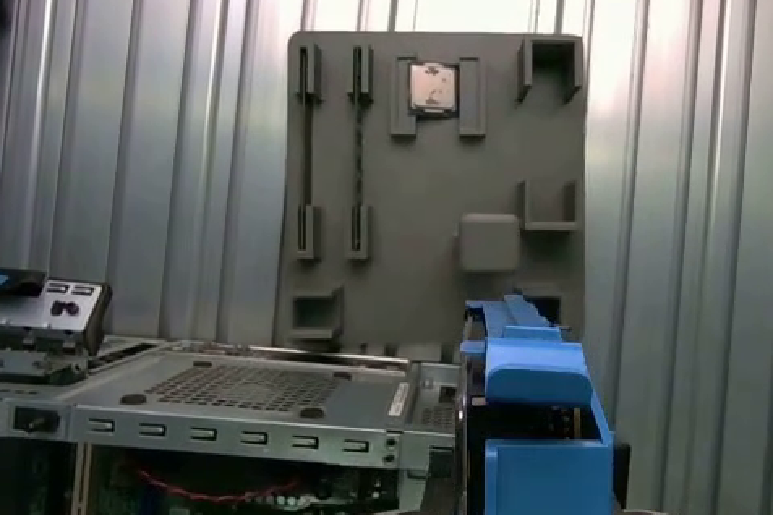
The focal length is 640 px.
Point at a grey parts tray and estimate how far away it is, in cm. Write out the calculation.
Location: (436, 167)
Opposite edges: (428, 356), (433, 34)
Size in pixels = √((433 − 428)² + (356 − 34)²) = 322 px
Actual size ≈ 22.5 cm
Depth = focal length × actual size ÷ size in pixels = 640 × 22.5 ÷ 322 = 44.7 cm
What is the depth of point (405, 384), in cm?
36.8
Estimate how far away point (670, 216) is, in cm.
46.3
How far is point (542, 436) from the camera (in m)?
0.112
